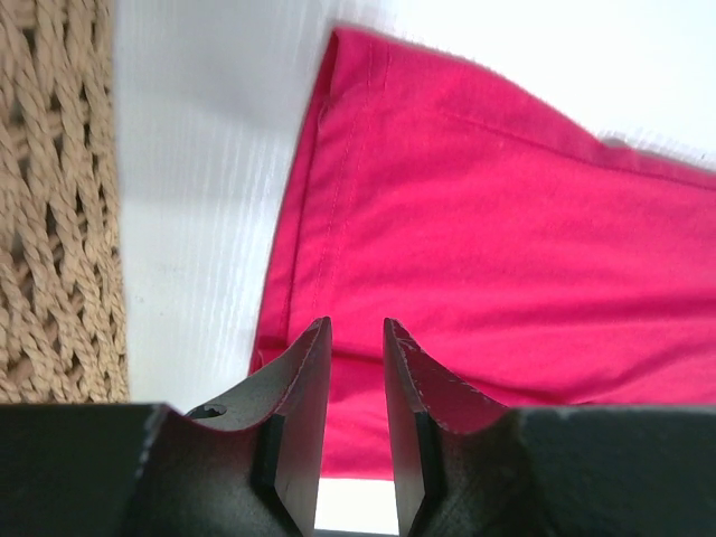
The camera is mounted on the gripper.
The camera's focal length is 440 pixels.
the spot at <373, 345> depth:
25 cm.
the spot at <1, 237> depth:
12 cm.
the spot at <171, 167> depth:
19 cm.
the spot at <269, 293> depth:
22 cm.
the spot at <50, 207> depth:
15 cm.
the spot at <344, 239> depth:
21 cm.
